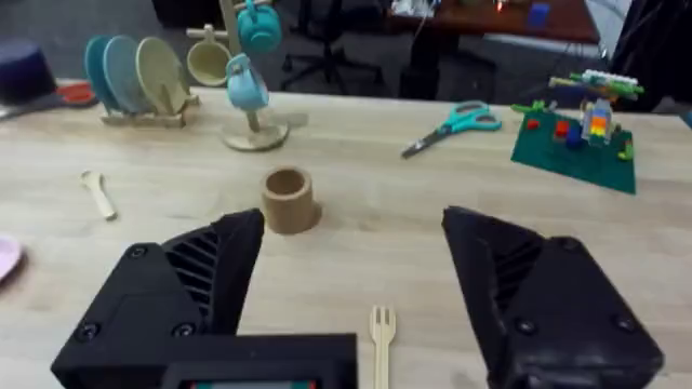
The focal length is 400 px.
**Question:** What distance is the wooden fork seen at (x=381, y=330) from the camera at? [cm]
**Answer:** 37.6 cm

**Question:** Let me know the depth of the point at (x=321, y=309). [cm]
**Answer:** 39.3 cm

**Question:** Which is closer to where the photo was taken from, the tan wooden cup seen at (x=288, y=201) or the point at (x=160, y=169)?
**Answer:** the tan wooden cup seen at (x=288, y=201)

**Question:** Calculate the distance from the tan wooden cup seen at (x=288, y=201) to the point at (x=370, y=54). [cm]
**Answer:** 262.9 cm

**Question:** Determine the distance from the wooden spoon seen at (x=97, y=192) to the point at (x=671, y=137). [cm]
**Answer:** 84.2 cm

**Question:** Find the depth of the wooden spoon seen at (x=97, y=192). [cm]
**Answer:** 50.7 cm

**Question:** Of the two, the point at (x=467, y=17) and the point at (x=337, y=48), which is closest to the camera?
**Answer:** the point at (x=467, y=17)

**Question:** If I'm looking through this camera, how far away is the point at (x=370, y=54)? [cm]
**Answer:** 285.6 cm

